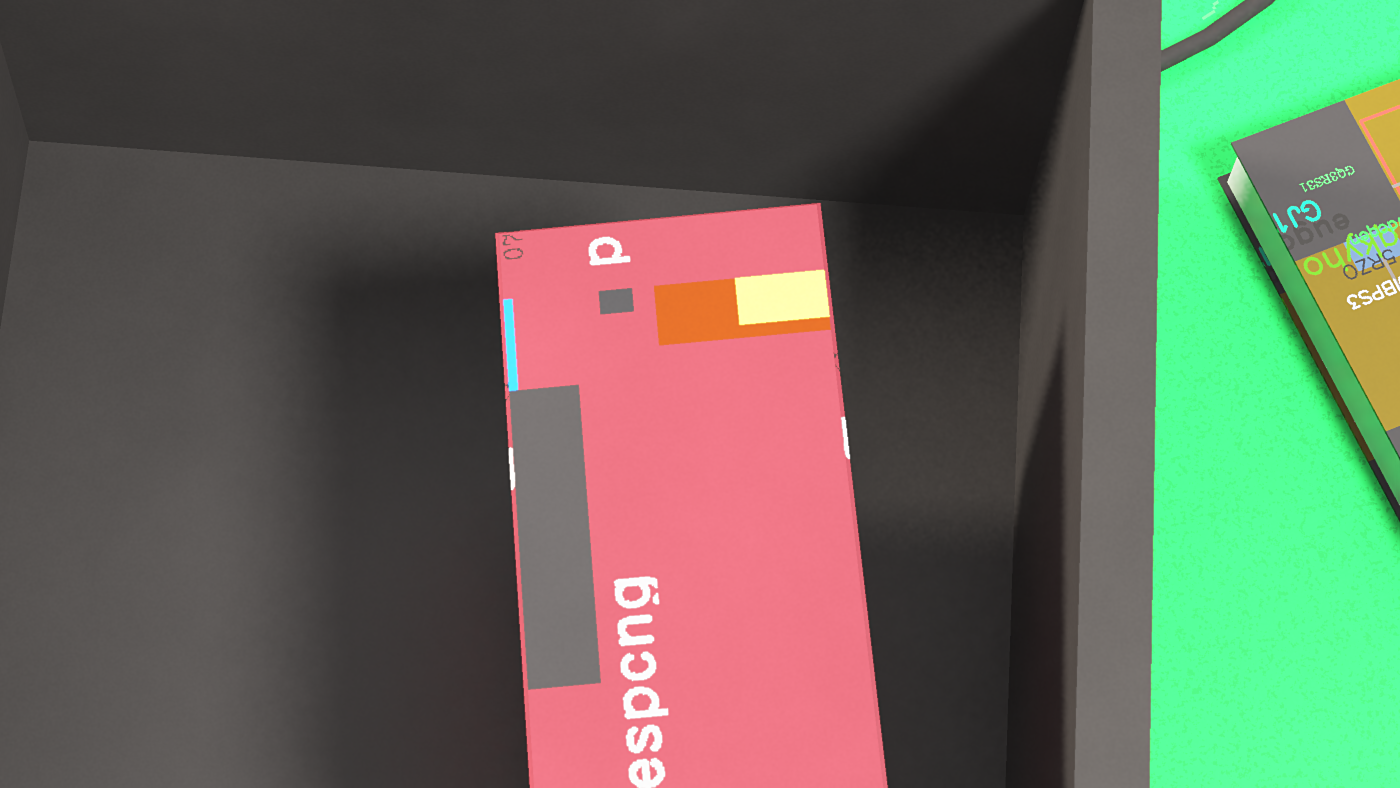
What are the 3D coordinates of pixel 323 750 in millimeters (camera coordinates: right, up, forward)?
(-82, -77, 779)

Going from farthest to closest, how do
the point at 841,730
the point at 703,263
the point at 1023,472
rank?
1. the point at 1023,472
2. the point at 703,263
3. the point at 841,730

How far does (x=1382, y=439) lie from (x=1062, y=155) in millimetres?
109

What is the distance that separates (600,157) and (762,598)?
182 millimetres

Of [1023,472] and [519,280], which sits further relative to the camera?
[1023,472]

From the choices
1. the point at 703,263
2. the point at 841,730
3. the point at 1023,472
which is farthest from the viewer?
the point at 1023,472

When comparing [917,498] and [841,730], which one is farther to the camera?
[917,498]

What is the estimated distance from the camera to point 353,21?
0.77 m

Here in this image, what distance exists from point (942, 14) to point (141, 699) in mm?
228

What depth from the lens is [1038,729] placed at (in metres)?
0.73

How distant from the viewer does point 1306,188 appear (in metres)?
0.82

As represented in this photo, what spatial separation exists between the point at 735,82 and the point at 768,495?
0.447ft

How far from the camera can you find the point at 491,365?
0.82 metres

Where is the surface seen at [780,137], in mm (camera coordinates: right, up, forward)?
(18, 58, 807)

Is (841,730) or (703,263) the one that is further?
(703,263)

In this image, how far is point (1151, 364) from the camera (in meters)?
0.69

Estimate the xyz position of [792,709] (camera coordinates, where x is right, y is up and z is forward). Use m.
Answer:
(0.017, -0.058, 0.659)

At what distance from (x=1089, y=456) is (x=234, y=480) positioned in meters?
0.21

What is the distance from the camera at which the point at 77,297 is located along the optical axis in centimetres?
81.8

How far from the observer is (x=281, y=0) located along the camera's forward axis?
0.76m

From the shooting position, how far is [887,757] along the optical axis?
30.84 inches

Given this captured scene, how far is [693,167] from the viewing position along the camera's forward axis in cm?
82.4

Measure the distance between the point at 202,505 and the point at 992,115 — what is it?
0.643ft
